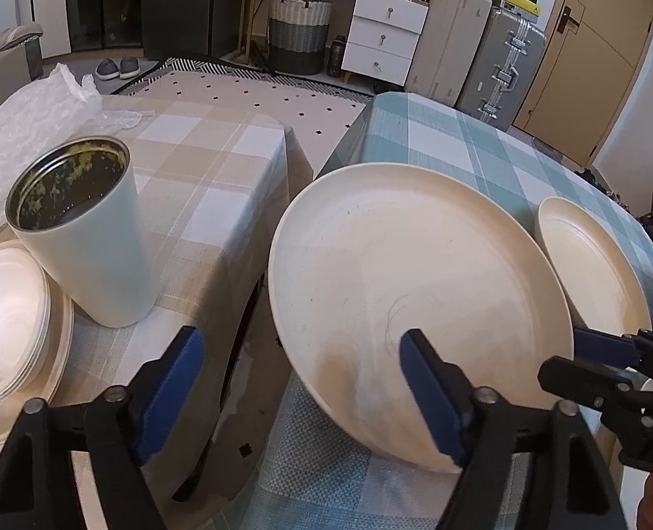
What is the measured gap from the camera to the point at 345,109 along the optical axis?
5.569 feet

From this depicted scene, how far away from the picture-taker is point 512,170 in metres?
0.386

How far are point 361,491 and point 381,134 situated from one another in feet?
1.157

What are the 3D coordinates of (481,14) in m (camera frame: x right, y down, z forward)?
(1.006, -1.507, 1.258)

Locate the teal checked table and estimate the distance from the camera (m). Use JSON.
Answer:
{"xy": [451, 143], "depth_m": 0.382}

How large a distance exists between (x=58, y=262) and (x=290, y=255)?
15.4cm

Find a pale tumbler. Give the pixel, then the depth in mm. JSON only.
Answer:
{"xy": [81, 229], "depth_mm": 138}

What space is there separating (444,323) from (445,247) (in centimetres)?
6.1

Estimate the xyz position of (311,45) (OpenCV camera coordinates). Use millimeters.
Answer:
(-75, -1482, 1719)

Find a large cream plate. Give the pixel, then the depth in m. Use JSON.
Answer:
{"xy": [410, 284], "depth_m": 0.208}

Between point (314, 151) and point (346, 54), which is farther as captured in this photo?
point (346, 54)

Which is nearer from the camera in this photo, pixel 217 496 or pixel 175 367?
pixel 175 367

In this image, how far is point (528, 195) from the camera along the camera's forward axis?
353mm

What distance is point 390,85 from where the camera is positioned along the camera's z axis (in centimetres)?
184.1

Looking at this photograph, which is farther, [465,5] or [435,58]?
[435,58]

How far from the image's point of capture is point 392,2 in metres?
1.355

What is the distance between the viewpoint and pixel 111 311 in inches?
8.54

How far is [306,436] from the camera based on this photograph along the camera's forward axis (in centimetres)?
15.1

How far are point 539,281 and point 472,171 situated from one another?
19.2 cm

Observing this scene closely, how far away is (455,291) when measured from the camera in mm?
211
